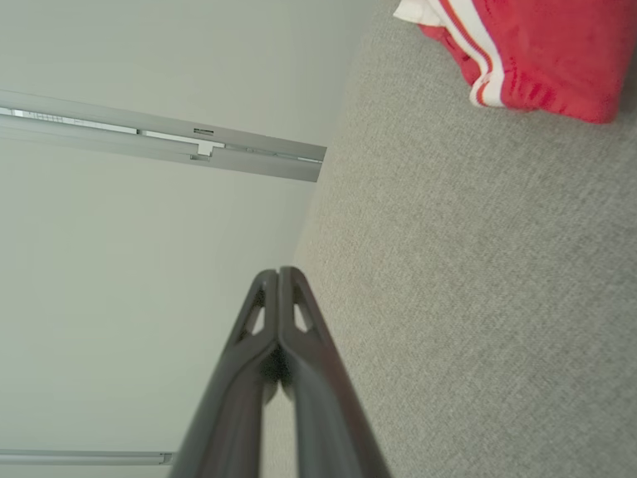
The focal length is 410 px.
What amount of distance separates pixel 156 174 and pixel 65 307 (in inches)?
14.80

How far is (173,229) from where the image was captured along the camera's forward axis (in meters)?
0.798

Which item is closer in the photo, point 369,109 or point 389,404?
point 389,404

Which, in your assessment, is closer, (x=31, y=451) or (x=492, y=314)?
(x=492, y=314)

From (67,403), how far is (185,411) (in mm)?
305

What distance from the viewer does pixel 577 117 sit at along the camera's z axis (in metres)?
0.142

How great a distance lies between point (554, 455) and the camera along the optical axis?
0.154 m

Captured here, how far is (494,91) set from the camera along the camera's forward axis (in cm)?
17.0

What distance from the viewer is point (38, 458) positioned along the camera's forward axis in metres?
1.017

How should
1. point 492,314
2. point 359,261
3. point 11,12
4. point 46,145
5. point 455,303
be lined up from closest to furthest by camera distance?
point 492,314
point 455,303
point 359,261
point 11,12
point 46,145

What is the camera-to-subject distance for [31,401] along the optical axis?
3.058 ft

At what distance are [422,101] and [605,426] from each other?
0.186 meters

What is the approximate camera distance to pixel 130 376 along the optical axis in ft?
3.189

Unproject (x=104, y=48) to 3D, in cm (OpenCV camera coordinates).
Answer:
(-33.6, -30.1, 60.9)

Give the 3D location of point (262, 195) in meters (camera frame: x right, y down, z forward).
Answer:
(-0.113, -0.086, 0.812)

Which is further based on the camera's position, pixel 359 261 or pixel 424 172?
pixel 359 261

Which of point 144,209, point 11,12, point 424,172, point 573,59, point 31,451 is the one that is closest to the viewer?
point 573,59

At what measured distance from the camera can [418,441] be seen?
0.217 meters

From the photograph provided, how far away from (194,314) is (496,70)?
0.863 metres

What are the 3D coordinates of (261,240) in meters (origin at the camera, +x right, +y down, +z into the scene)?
(-0.123, 0.004, 0.866)

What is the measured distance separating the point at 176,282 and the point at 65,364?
35.9cm

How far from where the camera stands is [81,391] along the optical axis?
3.130 ft

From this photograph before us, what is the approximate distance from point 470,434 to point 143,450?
1.239m
